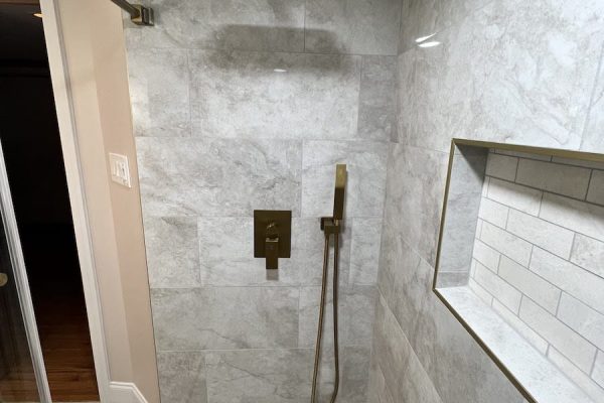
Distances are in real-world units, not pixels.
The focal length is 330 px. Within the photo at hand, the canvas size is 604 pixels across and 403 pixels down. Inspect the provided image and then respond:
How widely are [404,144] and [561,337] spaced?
73cm

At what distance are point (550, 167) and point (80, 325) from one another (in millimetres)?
3068

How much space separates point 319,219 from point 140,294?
916 millimetres

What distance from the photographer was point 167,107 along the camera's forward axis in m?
1.25

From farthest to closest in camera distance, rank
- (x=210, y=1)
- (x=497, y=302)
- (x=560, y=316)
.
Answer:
(x=210, y=1)
(x=497, y=302)
(x=560, y=316)

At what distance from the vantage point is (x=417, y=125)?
106 cm

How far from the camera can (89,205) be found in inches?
61.8

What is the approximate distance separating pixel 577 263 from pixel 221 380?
58.7 inches

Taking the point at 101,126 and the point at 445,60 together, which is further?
the point at 101,126

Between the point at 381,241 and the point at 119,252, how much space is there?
48.5 inches

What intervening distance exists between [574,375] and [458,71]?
68 centimetres

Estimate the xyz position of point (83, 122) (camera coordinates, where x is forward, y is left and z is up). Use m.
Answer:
(1.48, 0.99, 0.36)

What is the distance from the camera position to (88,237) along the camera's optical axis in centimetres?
160

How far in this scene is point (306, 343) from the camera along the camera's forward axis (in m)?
1.52

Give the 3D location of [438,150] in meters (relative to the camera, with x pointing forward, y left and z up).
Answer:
(0.92, -0.38, 0.14)

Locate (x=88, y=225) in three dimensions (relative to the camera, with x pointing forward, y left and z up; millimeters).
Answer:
(1582, 1034, -114)

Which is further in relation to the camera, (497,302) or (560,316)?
(497,302)

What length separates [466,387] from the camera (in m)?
0.78

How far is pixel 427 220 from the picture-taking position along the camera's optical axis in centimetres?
99

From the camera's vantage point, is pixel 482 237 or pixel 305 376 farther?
pixel 305 376

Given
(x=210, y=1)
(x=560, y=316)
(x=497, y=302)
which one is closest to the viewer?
(x=560, y=316)

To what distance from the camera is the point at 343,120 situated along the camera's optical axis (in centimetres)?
130

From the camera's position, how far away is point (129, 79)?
1227mm
